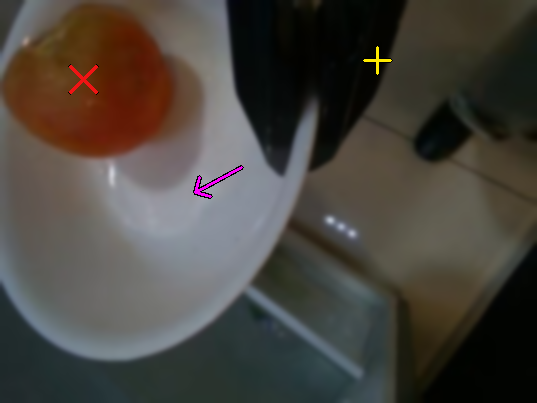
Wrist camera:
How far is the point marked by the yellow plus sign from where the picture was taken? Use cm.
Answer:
6.9
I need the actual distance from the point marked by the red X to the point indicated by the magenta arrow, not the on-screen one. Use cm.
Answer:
5.7
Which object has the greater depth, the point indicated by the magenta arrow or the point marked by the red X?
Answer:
point indicated by the magenta arrow
